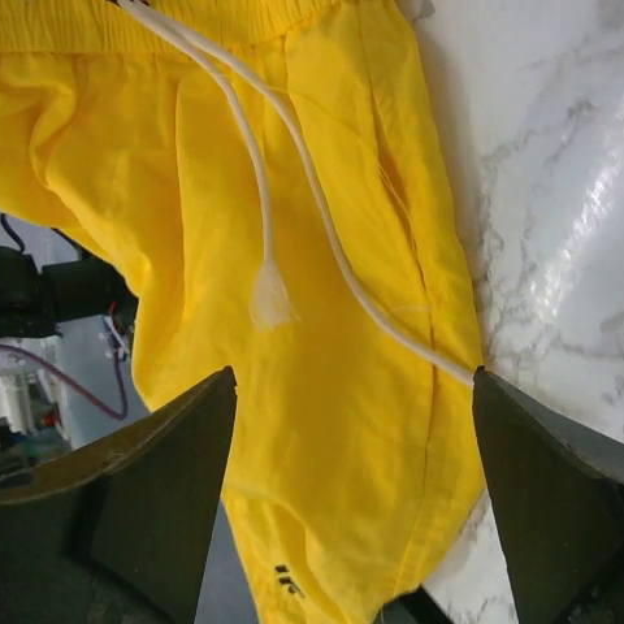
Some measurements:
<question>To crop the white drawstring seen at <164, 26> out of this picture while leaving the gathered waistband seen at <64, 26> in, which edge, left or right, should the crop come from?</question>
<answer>right</answer>
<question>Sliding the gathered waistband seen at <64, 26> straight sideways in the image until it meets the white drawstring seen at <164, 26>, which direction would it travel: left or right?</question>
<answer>right</answer>
